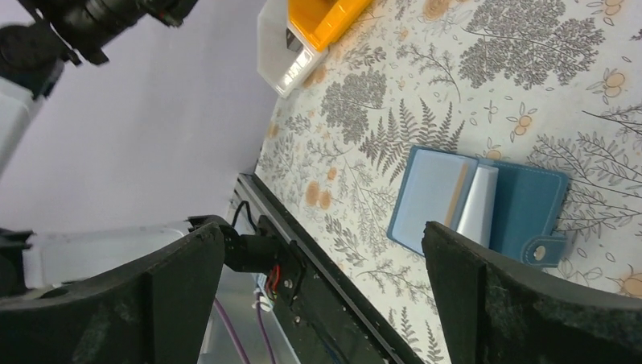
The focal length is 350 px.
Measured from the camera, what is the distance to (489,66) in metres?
0.31

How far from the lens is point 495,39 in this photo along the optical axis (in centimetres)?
31.3

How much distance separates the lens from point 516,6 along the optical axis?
0.30 metres

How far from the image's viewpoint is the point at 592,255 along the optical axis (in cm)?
22.4

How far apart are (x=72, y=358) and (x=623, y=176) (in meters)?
0.29

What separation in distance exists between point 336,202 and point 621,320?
43.2 centimetres

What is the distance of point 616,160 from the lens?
221mm

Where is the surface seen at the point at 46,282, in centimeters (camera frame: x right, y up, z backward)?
(-32.9, -12.0, -41.5)

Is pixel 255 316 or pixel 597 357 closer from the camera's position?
pixel 597 357

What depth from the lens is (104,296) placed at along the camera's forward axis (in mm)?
73

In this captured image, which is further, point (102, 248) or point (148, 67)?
point (148, 67)

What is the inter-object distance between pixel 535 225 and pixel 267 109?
668 millimetres

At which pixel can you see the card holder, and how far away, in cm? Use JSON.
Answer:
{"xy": [431, 190], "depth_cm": 33.0}

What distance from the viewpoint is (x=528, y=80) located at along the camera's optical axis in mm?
281

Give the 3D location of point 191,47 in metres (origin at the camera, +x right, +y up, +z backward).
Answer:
(-0.263, 0.271, -0.707)

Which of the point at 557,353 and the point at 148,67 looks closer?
the point at 557,353

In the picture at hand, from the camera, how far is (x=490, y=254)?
0.10 m

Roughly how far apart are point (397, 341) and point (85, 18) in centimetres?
49.0
